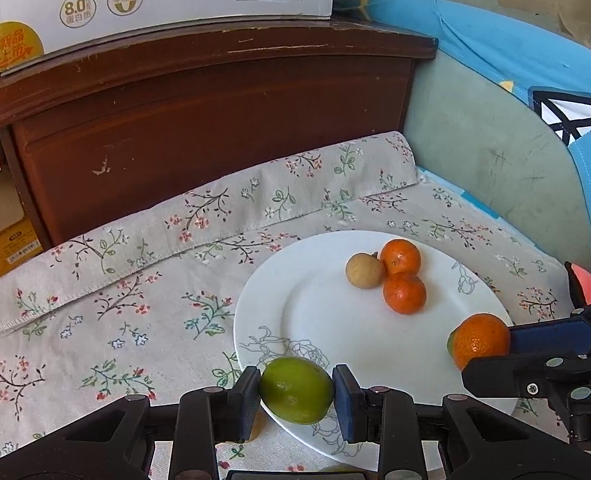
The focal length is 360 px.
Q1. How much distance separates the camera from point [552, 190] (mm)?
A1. 327mm.

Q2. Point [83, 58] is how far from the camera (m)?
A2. 0.192m.

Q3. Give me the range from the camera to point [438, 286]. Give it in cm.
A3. 27.5cm.

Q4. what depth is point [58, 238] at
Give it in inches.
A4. 10.5in.

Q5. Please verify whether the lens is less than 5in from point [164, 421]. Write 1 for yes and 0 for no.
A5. 1

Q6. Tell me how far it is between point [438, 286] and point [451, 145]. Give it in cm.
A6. 24.1cm.

